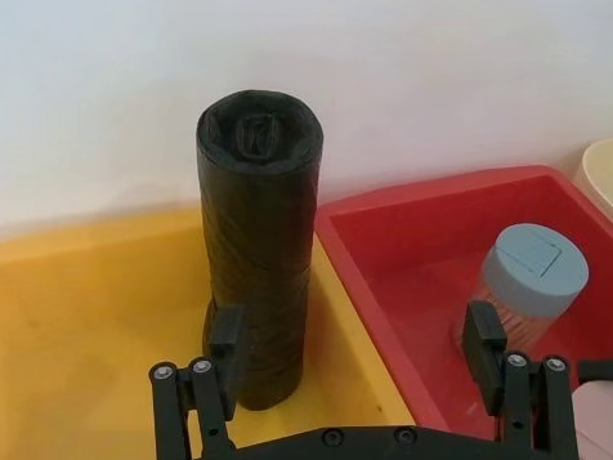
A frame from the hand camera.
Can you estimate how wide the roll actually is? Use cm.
About 4.1cm

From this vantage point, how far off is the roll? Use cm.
About 18.5cm

